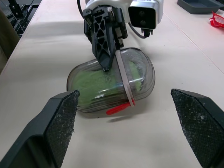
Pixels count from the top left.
the case @ (112, 84) distance from lens	16 cm
real distance the case @ (112, 84) to the point at (81, 72)	5 cm
the point at (201, 56) depth	29 cm
closer to viewer the point at (127, 116) vs the point at (105, 91)	the point at (105, 91)
distant one of the point at (199, 159), the point at (106, 19)	the point at (106, 19)
